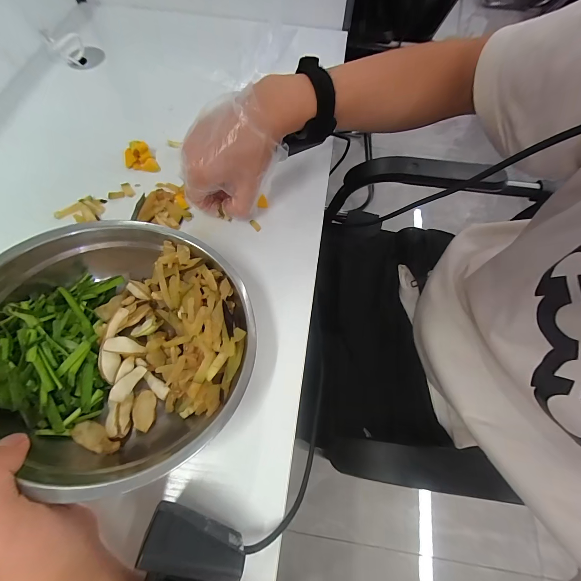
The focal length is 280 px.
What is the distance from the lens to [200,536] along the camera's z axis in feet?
0.639

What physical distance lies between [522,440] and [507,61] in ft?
1.079

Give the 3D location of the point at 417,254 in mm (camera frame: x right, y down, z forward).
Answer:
(213, -61, 475)

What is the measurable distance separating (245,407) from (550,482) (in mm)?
235

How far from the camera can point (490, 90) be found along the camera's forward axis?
26.8 cm

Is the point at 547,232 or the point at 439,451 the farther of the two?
the point at 439,451

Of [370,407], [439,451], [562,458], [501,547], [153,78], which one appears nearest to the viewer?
[562,458]

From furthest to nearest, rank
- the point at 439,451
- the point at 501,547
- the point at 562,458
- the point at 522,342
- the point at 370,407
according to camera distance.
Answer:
the point at 501,547 > the point at 370,407 > the point at 439,451 > the point at 522,342 > the point at 562,458

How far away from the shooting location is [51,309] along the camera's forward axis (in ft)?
0.751

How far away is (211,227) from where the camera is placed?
33.1 cm

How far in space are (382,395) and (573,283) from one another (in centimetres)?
27.7

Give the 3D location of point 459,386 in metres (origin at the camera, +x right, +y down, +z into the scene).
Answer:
(0.176, 0.099, 0.293)

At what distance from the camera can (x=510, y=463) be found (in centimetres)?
22.4

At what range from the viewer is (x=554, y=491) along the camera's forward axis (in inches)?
7.71

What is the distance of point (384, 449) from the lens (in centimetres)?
32.6

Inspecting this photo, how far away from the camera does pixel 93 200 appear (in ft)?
1.091

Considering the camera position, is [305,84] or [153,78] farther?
[153,78]

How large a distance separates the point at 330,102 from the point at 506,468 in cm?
35.3

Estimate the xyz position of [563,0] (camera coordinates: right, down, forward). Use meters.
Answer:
(1.277, -1.356, 1.319)

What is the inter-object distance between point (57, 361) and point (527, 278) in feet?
1.391

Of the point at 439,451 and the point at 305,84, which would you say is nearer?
the point at 305,84

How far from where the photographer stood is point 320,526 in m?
0.801

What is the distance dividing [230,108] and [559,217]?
1.046 ft
